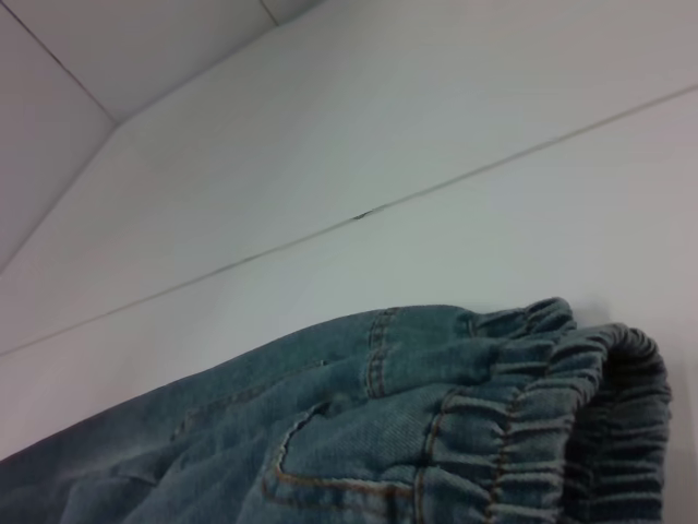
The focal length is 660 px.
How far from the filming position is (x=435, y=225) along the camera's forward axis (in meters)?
0.389

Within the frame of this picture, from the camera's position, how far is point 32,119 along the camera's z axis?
40.98 inches

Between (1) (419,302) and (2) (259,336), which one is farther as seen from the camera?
(2) (259,336)

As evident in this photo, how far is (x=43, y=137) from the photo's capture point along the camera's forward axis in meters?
1.049

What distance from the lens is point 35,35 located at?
107.0 cm

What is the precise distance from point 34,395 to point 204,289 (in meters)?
0.190

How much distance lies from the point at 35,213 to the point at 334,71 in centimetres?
57.0

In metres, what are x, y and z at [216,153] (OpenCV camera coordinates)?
(-0.157, -0.125, 0.750)

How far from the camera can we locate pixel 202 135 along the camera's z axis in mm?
838

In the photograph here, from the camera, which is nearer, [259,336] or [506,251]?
[506,251]

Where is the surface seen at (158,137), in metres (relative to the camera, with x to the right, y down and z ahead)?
(-0.288, -0.185, 0.973)

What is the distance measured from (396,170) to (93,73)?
0.831 meters

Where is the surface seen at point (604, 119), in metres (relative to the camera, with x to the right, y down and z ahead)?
(0.136, -0.078, 0.363)

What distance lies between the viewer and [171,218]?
681mm

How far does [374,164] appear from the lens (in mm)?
494

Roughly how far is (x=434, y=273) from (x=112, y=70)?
3.021ft

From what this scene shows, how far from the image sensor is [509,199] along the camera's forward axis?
0.363 m

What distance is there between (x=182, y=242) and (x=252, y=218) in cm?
9.4

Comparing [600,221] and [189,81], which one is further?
[189,81]

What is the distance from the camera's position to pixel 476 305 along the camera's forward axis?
320mm

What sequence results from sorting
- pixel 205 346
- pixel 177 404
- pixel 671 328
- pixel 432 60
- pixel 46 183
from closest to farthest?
pixel 671 328
pixel 177 404
pixel 205 346
pixel 432 60
pixel 46 183

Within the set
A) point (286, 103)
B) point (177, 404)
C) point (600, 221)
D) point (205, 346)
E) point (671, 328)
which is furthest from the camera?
point (286, 103)

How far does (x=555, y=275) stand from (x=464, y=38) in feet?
1.058
